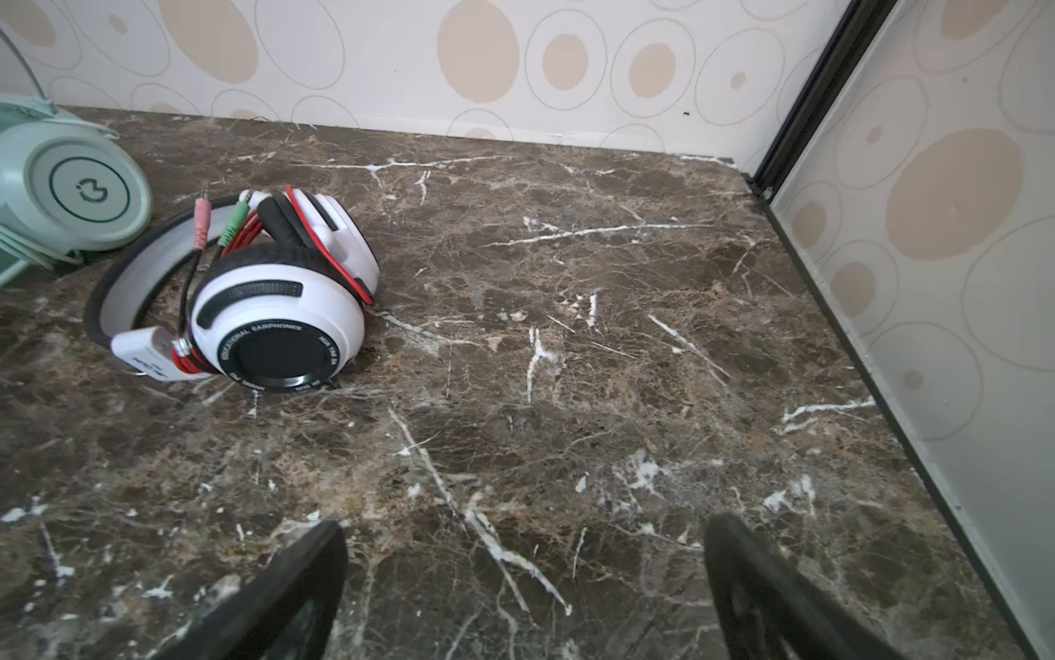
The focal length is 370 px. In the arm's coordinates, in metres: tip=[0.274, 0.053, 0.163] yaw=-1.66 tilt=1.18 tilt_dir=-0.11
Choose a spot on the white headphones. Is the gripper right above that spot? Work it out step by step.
White headphones: pixel (272, 322)
Where the gripper would land: (510, 609)
Gap right in the image ≈ -0.147 m
Gap up in the image ≈ 0.124 m
Image right, in the arm's axes = (cos(yaw), sin(yaw)) = (cos(-1.66), sin(-1.66)) = (-0.089, -0.996)
Image up, in the arm's axes = (-sin(yaw), cos(yaw)) = (0.996, -0.089)
Move = gap right · image right + gap up · image up = -0.147 · (-0.089, -0.996) + 0.124 · (0.996, -0.089) = (0.137, 0.135) m
Goal = tip + move = (0.274, 0.053) + (0.137, 0.135) = (0.411, 0.188) m
Length of the move = √(0.137² + 0.135²) = 0.192 m
Lined up (within 0.02 m)? 0.192 ≥ 0.02, so no
